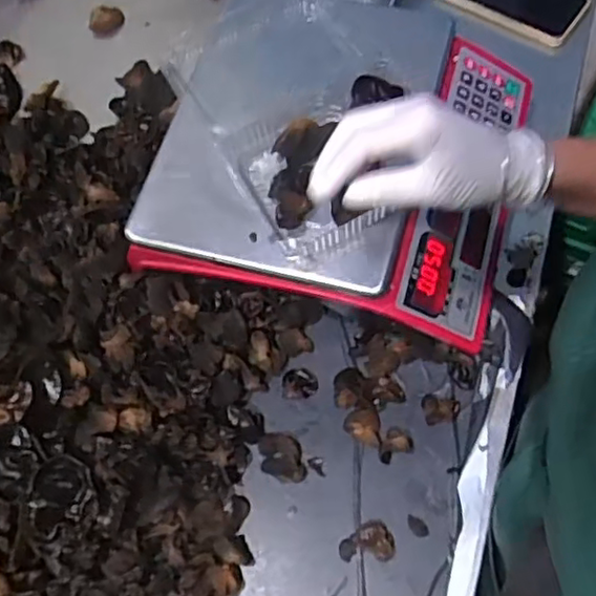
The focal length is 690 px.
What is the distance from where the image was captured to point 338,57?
610 millimetres

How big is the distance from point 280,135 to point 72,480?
311 millimetres

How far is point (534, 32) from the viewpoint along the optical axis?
74.5 centimetres

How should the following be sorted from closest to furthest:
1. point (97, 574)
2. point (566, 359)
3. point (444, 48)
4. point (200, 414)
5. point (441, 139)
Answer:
point (566, 359) < point (441, 139) < point (97, 574) < point (200, 414) < point (444, 48)

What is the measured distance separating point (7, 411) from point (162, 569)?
162 millimetres

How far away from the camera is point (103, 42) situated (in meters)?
0.811

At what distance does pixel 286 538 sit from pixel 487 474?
171mm

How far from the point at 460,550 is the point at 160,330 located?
307 mm

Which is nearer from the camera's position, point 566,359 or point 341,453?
point 566,359

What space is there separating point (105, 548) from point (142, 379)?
0.422ft

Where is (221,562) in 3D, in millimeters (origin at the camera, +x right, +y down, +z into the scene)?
(-58, 203, 534)

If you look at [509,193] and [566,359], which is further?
[509,193]

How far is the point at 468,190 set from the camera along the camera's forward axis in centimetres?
40.8

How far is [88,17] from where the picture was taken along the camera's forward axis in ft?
2.719

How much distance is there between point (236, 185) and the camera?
0.565m

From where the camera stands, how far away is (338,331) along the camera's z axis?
2.058ft

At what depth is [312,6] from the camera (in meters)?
0.643

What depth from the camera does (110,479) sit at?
0.520 m

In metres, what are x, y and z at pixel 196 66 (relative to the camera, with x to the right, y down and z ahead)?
(-0.092, -0.210, 0.628)

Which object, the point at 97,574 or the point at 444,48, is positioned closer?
the point at 97,574

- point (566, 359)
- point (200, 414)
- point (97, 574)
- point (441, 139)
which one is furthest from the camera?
point (200, 414)

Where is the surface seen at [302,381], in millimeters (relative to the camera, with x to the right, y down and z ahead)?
(4, 73, 602)

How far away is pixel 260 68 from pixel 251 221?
154mm
